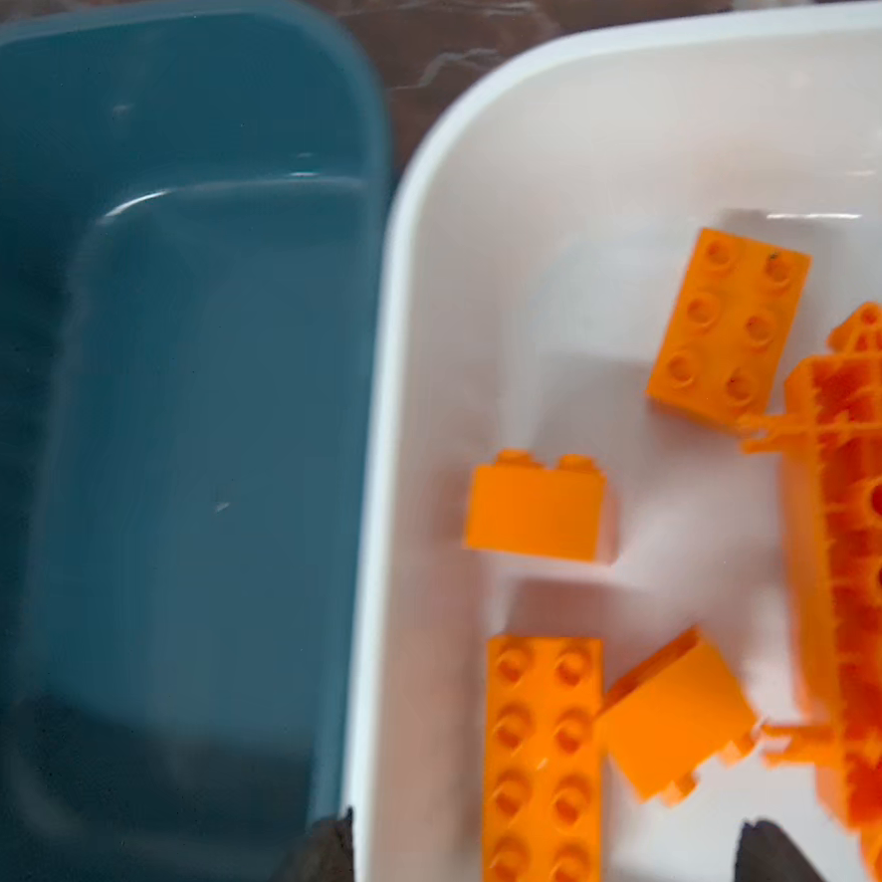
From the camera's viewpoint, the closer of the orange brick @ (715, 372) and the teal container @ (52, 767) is the orange brick.
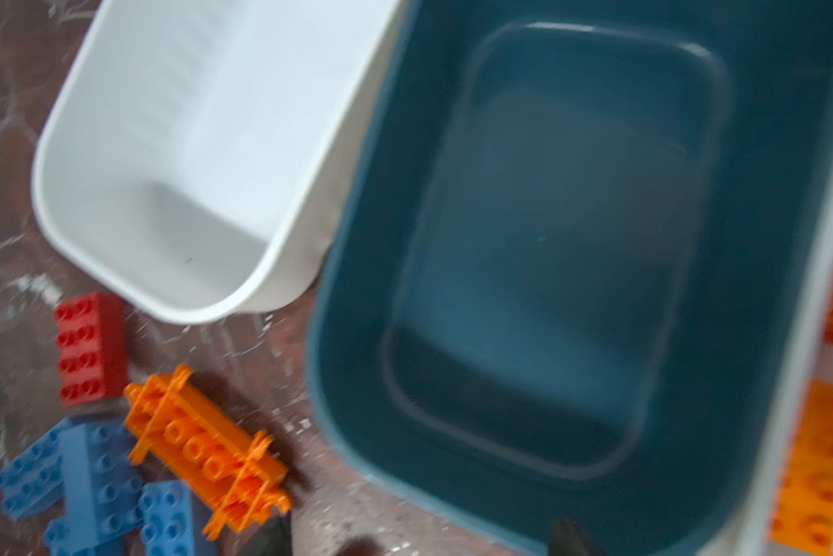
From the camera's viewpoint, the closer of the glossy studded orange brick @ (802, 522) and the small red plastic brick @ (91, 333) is the glossy studded orange brick.
